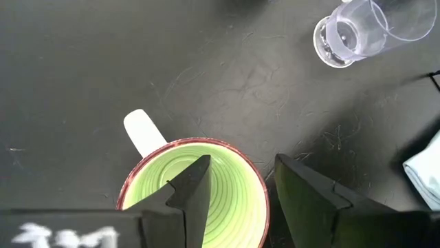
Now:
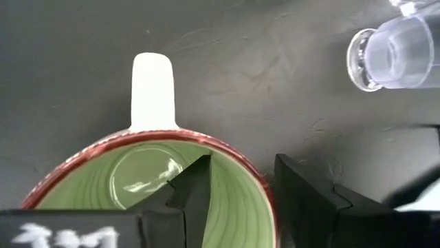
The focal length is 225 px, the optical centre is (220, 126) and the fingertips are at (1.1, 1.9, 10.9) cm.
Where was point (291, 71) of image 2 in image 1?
[268, 74]
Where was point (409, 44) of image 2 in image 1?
[363, 18]
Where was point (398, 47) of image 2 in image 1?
[355, 24]
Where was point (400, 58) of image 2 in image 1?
[361, 32]
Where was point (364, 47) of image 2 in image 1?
[325, 34]
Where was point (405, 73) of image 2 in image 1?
[369, 42]
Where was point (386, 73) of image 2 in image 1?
[346, 51]
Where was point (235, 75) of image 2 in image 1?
[223, 93]
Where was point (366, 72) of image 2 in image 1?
[334, 54]
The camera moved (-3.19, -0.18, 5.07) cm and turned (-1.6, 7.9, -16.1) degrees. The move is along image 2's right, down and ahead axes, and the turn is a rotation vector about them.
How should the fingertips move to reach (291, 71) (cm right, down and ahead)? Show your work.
Same point in image 1: (268, 74)
Lens distortion: small
Without the rotation = (268, 74) rotated by (1.6, -7.9, 16.1) degrees = (250, 80)
Disparity in x = 250 − 291 = -41 px
Pixels from centre = 250 − 220 = 30 px
Depth = (focal length × move right − pixels from centre × move ahead) / disparity = (225 × (-3.19) − 30 × 5.07) / (-41) = (-717.75 − 152.1) / (-41) = -869.85 / (-41) = 21.2 cm
Right of the camera = (x − centre x) × depth / focal length = (291 − 220) × 21.2 / 225 = 6.7 cm
Down from the camera = (y − centre y) × depth / focal length = (71 − 126) × 21.2 / 225 = -5.2 cm
From the fingertips = (right, down, depth) − fingertips = (6.7, -5.2, 21.2) − (1.1, 1.9, 10.9) = (5.6, -7.1, 10.3) cm
Is that point where the fingertips would close? no
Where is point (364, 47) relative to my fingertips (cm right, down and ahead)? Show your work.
Same point in image 1: (325, 34)
Lens distortion: small
Without the rotation = (325, 34) rotated by (1.6, -7.9, 16.1) degrees = (311, 59)
Disparity in x = 311 − 364 = -53 px
Pixels from centre = 311 − 220 = 91 px
Depth = (focal length × move right − pixels from centre × move ahead) / disparity = (225 × (-3.19) − 91 × 5.07) / (-53) = (-717.75 − 461.37) / (-53) = -1179.12 / (-53) = 22.2 cm
Right of the camera = (x − centre x) × depth / focal length = (364 − 220) × 22.2 / 225 = 14.2 cm
Down from the camera = (y − centre y) × depth / focal length = (47 − 126) × 22.2 / 225 = -7.8 cm
From the fingertips = (right, down, depth) − fingertips = (14.2, -7.8, 22.2) − (1.1, 1.9, 10.9) = (13.1, -9.7, 11.3) cm
Is that point where the fingertips would close? no
